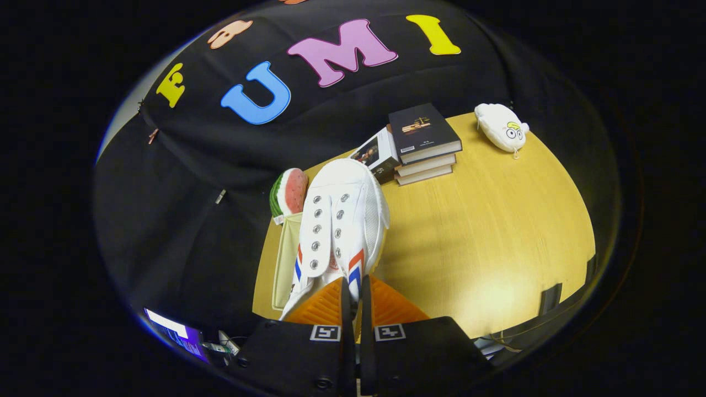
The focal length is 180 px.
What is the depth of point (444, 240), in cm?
37.9
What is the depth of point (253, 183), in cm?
103.9
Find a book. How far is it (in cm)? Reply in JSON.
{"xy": [425, 135], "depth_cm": 43.3}
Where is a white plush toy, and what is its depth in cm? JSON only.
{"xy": [501, 125], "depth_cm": 34.0}
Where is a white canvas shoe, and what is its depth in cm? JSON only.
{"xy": [346, 211], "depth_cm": 14.6}
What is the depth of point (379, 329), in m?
0.063
